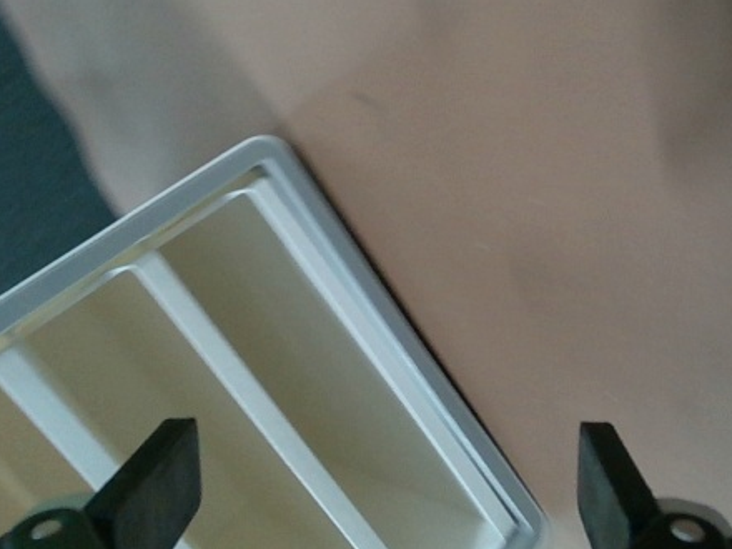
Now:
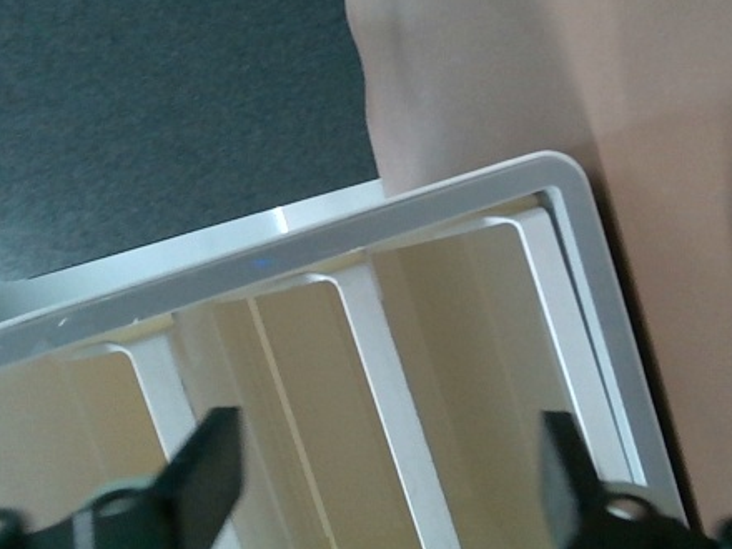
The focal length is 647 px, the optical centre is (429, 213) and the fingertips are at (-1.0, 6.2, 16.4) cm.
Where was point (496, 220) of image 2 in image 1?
[235, 193]
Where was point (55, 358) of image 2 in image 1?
out of view
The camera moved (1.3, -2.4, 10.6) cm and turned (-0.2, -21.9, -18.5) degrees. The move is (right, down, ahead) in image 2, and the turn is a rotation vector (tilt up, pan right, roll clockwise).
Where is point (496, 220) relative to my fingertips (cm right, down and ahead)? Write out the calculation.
Same point in image 1: (235, 193)
Lens distortion: small
Corrected for the turn = (235, 193) rotated by (0.2, 21.9, 18.5) degrees = (500, 172)
Parallax in y = 172 − 220 = -48 px
Pixels from centre = 172 − 213 = -41 px
Depth = (focal length × move down − pixels from centre × move ahead) ÷ parallax = (647 × (-2.4) − (-41) × 10.6) ÷ (-48) = (-1552.8 − (-434.6)) ÷ (-48) = -1118.2 ÷ (-48) = 23.3 cm
Right of the camera = (x − centre x) × depth ÷ focal length = (496 − 429) × 23.3 ÷ 647 = 2.4 cm
Down from the camera = (y − centre y) × depth ÷ focal length = (220 − 213) × 23.3 ÷ 647 = 0.3 cm
From the fingertips = (right, down, depth) − fingertips = (2.4, 0.3, 23.3) − (-1.0, 6.2, 16.4) = (3.4, -5.9, 6.9) cm
Between the fingers? no
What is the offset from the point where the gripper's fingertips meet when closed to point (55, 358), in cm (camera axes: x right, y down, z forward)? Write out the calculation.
Same point in image 1: out of view, so can't triangulate
Estimated depth ≈ 19.2 cm
Right of the camera = (x − centre x) × depth ÷ focal length = (55 − 429) × 19.2 ÷ 647 = -11.1 cm
Down from the camera = (y − centre y) × depth ÷ focal length = (358 − 213) × 19.2 ÷ 647 = 4.3 cm
From the fingertips = (right, down, depth) − fingertips = (-11.1, 4.3, 19.2) − (-1.0, 6.2, 16.4) = (-10.1, -1.9, 2.8) cm
Between the fingers? no
